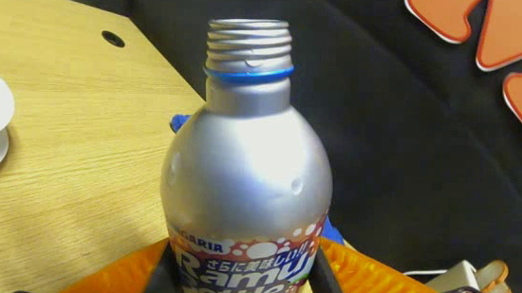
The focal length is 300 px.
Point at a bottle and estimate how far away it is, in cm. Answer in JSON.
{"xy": [248, 183], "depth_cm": 8.2}
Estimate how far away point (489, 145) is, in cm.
31.9
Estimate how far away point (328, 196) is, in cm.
9.8
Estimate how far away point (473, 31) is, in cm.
32.1
